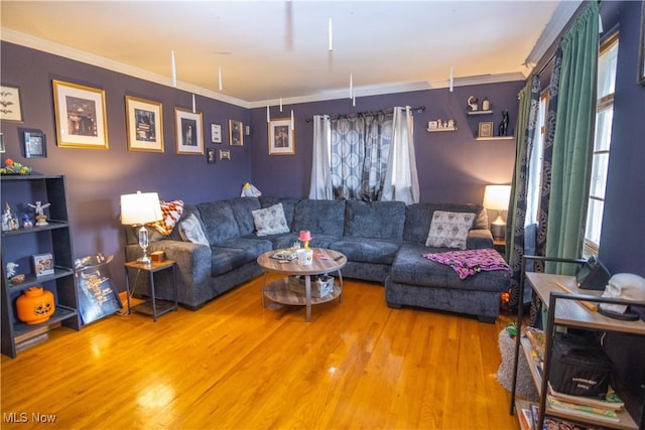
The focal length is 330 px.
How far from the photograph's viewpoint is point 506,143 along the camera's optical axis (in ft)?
12.9

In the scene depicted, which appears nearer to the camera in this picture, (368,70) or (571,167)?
(571,167)

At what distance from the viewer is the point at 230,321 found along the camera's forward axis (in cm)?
284

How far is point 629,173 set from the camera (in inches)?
57.6

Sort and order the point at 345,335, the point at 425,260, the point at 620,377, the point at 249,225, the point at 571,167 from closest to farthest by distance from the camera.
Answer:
1. the point at 620,377
2. the point at 571,167
3. the point at 345,335
4. the point at 425,260
5. the point at 249,225

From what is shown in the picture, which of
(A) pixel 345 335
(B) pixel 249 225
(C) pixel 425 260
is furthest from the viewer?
(B) pixel 249 225

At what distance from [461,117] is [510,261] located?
6.25 feet

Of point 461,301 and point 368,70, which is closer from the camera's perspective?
point 461,301

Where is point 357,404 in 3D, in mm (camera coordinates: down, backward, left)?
(1046, -1829, -192)

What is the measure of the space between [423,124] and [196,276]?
325cm

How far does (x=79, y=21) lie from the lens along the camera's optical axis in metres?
2.33

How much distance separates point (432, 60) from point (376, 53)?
0.64 m

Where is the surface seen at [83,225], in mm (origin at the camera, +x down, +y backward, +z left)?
(92, -3020, 2181)

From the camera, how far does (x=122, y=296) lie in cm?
333

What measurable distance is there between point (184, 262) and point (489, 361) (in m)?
2.56

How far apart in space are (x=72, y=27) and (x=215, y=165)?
7.57ft

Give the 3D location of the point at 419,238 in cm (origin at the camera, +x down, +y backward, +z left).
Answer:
(28, -396, -116)

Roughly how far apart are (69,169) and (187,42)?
4.97 feet

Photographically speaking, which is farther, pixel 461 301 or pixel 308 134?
pixel 308 134

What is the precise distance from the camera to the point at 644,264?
4.33 ft

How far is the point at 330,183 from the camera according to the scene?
15.6 feet

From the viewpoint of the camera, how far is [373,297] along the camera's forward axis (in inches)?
133

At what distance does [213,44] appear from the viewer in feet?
9.09
